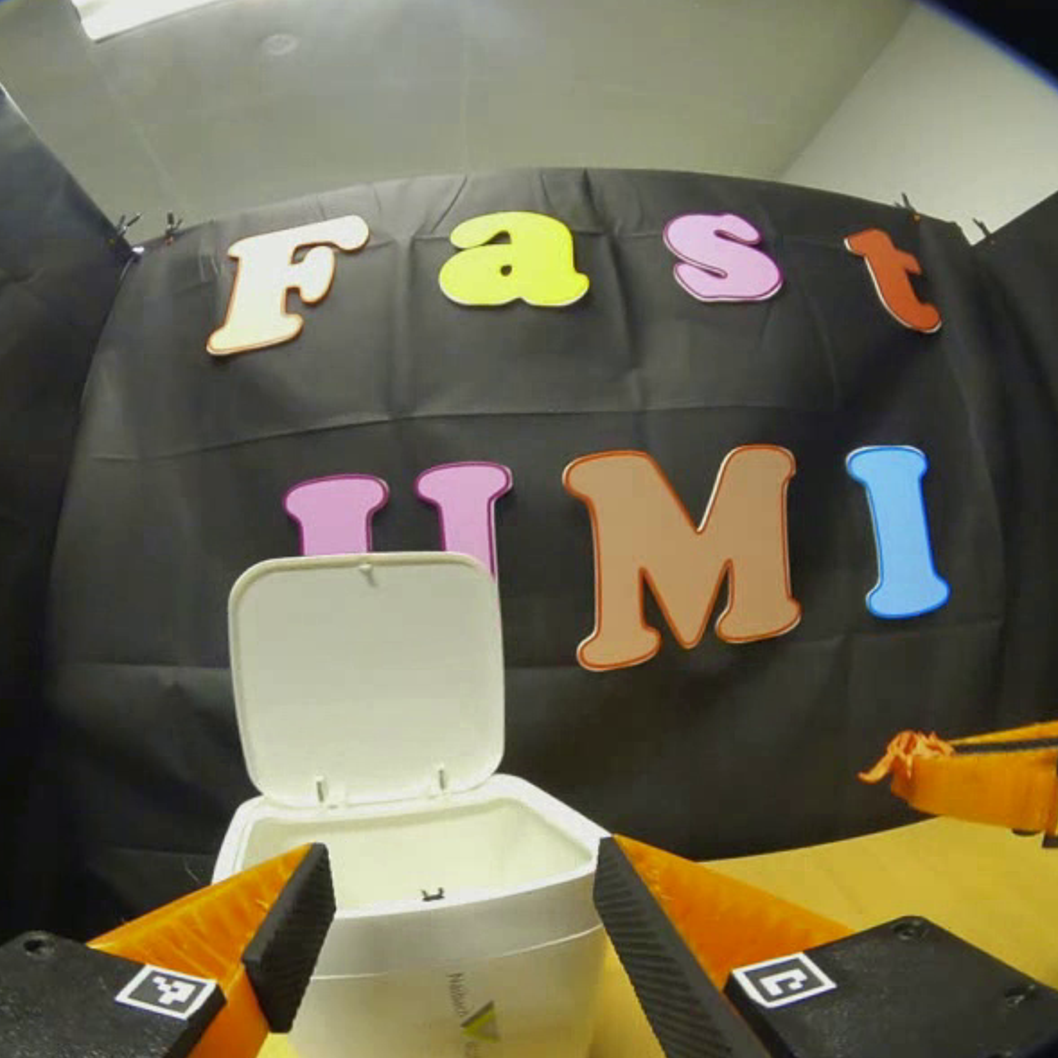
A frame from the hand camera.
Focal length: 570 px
1. Determine whether the lid is wider than 20 inches. (yes/no)
No
2. Give the 3D distance separating the lid located at (360, 629) and the white bin located at (392, 737). In inches, please. No need to be exact. Say it as you would aloud.
Four inches
